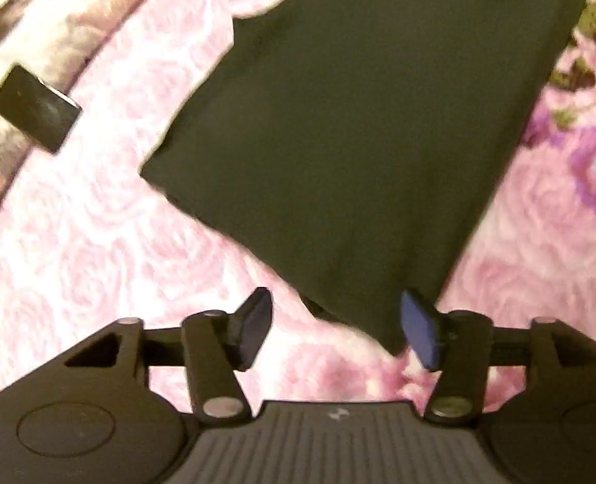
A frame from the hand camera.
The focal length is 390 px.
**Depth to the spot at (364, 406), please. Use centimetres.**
about 6.7 cm

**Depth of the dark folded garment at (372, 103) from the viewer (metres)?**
about 0.304 m

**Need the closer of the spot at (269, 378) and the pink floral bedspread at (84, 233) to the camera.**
the spot at (269, 378)

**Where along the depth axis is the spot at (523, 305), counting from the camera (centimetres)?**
about 22.8 cm

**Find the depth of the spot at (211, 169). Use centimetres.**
about 32.8 cm

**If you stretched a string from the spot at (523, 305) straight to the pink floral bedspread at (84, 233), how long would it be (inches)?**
about 16.2 in

